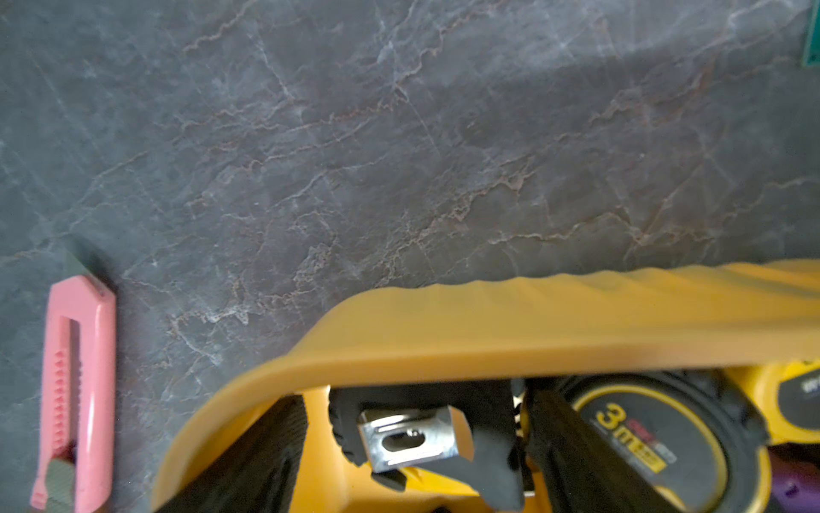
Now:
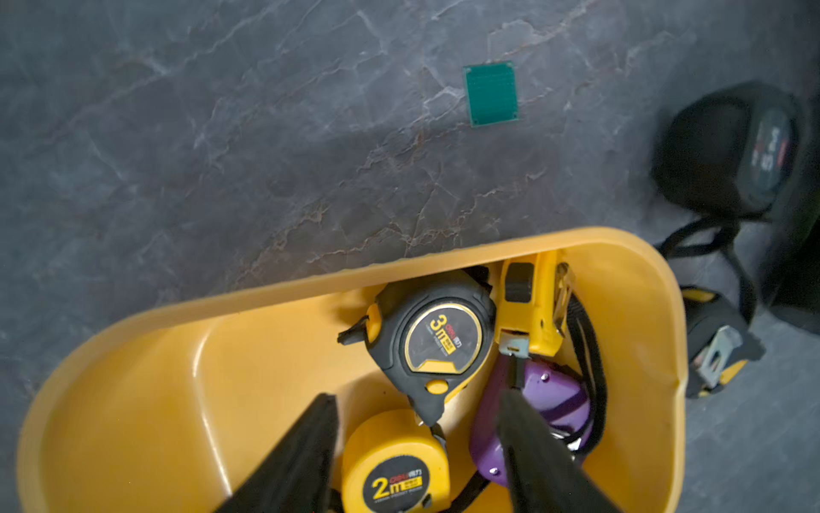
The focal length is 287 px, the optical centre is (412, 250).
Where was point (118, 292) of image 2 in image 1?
[267, 239]
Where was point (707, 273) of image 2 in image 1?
out of view
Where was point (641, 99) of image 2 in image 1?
out of view
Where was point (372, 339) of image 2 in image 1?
moved
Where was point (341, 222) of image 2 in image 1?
[548, 194]
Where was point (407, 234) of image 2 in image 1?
[638, 227]
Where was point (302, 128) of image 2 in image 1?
[528, 44]
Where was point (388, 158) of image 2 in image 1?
[642, 106]
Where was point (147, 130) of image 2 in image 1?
[325, 31]
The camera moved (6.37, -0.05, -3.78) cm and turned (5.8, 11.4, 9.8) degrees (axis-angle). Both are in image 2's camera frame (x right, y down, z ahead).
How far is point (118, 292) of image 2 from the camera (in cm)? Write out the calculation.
In image 1: (267, 239)
Lens distortion: small
With the camera's turn undone = (267, 239) rotated by (-5.8, -11.4, -9.8) degrees = (188, 302)
Disparity in x = 188 - 118 = 70 px
Pixels from centre = 188 - 412 = -224 px
Depth = (focal length * move right - pixels from centre * move ahead) / disparity = (287 * 6.37 - (-224) * (-3.78)) / 70 = (1828.19 - 846.72) / 70 = 981.47 / 70 = 14.0 cm
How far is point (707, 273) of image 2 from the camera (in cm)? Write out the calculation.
In image 1: out of view, so can't triangulate
Depth by eye ~ 20.8 cm
